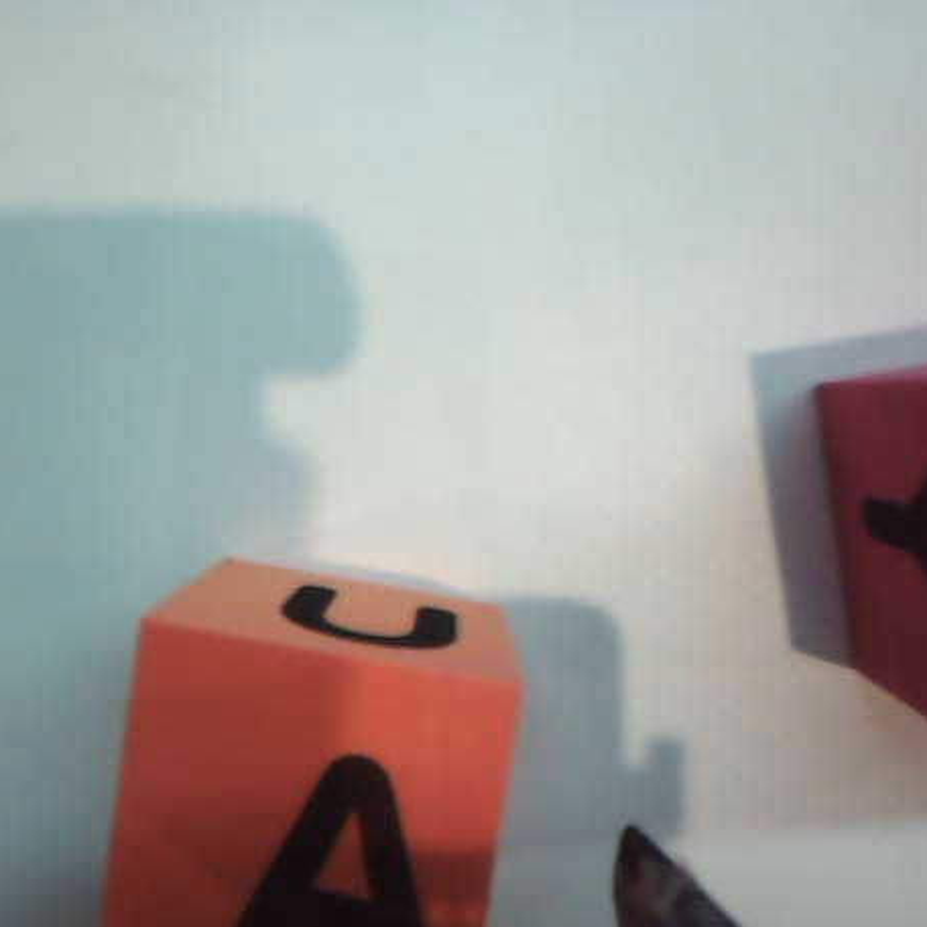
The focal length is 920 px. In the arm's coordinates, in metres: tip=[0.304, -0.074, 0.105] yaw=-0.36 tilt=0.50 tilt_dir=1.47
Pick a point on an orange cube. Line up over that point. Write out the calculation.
Orange cube: at (316, 763)
Going straight down, the gripper lands at: (294, 773)
Gap right in the picture ≈ 0.002 m
Gap up in the picture ≈ 0.002 m
Picture right, in the arm's axes = (cos(yaw), sin(yaw)) = (cos(-0.36), sin(-0.36)) = (0.936, -0.352)
Picture up, in the arm's axes = (-sin(yaw), cos(yaw)) = (0.352, 0.936)
Move = gap right × picture right + gap up × picture up = 0.002 × (0.936, -0.352) + 0.002 × (0.352, 0.936) = (0.003, 0.001) m
Goal = tip + move = (0.304, -0.074) + (0.003, 0.001) = (0.307, -0.073) m
Length of the move = √(0.003² + 0.001²) = 0.003 m
Lined up before moving (within 0.02 m)? 0.003 < 0.02, so yes
